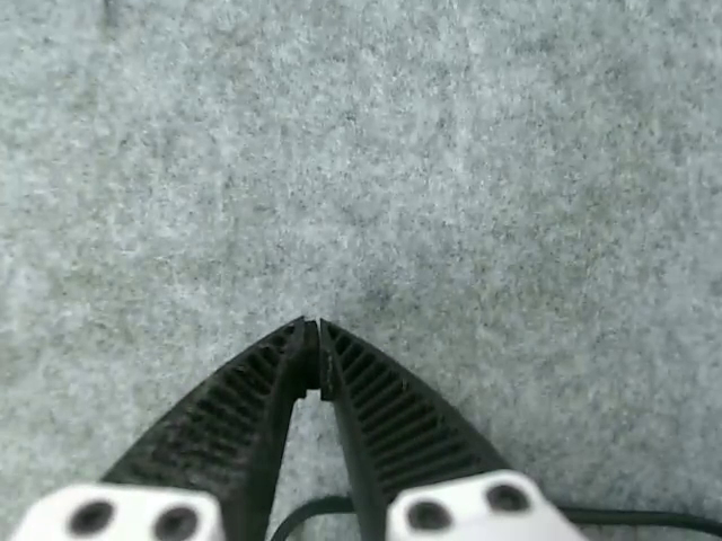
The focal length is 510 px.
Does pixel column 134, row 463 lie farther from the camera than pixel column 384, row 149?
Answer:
no
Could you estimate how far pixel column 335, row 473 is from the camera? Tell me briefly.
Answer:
I'd estimate 5.7in.
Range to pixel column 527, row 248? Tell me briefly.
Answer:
Pixel column 527, row 248 sits about 5.9in away.
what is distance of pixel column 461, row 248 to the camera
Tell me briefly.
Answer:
It's about 5.9in away.
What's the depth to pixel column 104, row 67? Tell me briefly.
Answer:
Pixel column 104, row 67 sits about 6.2in away.
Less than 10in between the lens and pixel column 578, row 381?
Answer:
yes
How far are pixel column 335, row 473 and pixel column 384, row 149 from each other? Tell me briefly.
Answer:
3.7in or so.
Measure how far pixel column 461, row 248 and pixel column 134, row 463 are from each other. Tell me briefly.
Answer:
~4.0in
